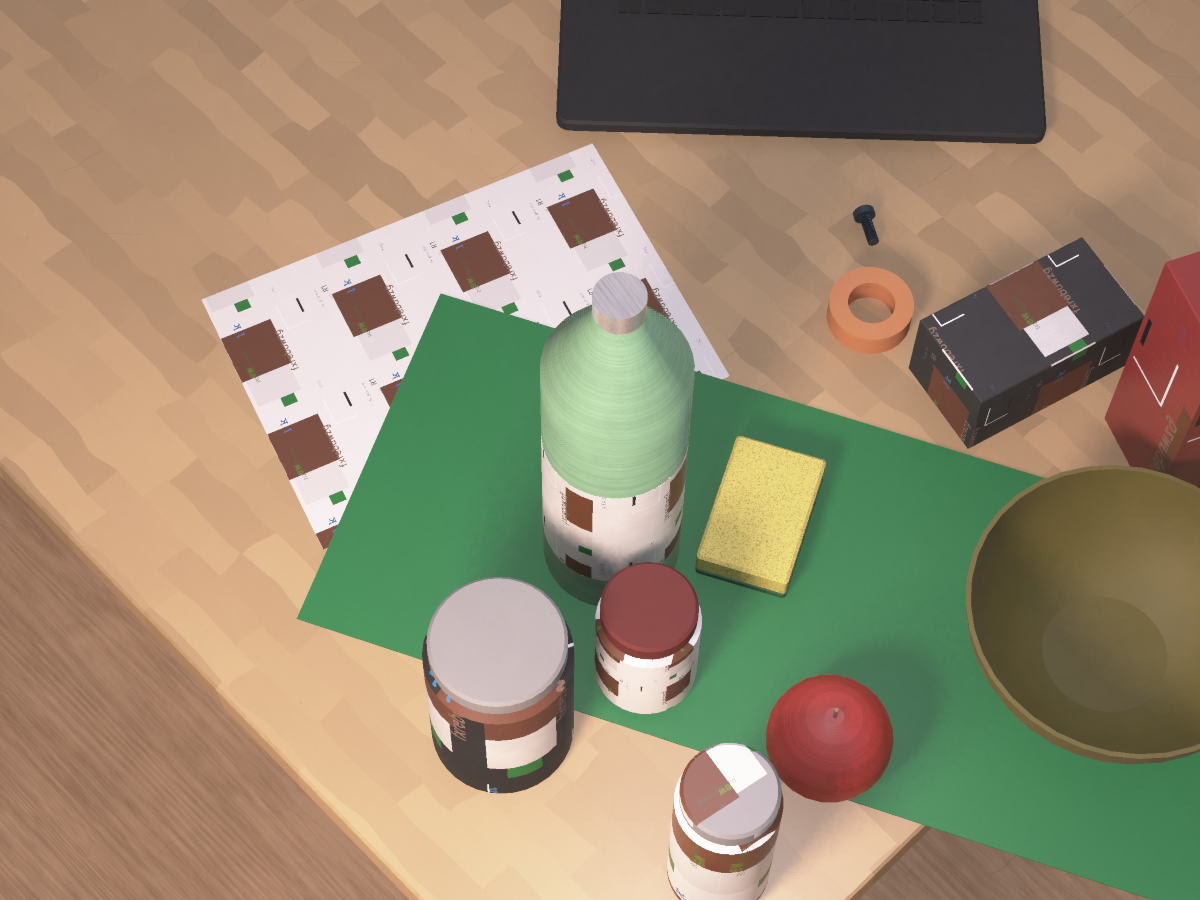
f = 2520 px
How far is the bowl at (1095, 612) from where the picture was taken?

~5.3 ft

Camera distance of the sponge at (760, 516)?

~5.3 ft

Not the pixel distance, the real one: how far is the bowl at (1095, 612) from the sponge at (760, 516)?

~0.7 ft

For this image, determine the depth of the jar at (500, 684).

~4.7 ft

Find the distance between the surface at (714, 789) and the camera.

~4.6 ft

